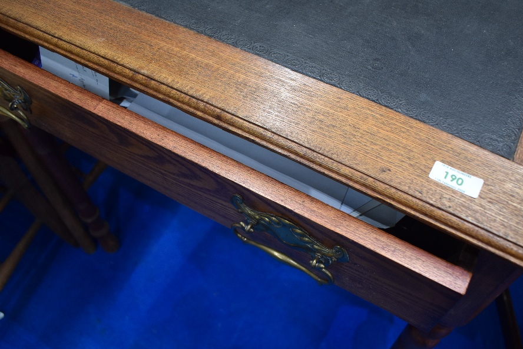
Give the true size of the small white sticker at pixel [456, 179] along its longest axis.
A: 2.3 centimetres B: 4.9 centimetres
B
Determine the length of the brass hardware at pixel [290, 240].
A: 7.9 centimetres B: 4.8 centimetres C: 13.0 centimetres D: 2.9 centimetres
C
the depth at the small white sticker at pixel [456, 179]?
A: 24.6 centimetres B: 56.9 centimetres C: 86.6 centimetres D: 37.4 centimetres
B
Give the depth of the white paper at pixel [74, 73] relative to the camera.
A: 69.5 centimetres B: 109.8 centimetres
A
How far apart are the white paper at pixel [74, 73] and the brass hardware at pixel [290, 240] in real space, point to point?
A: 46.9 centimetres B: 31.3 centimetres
B
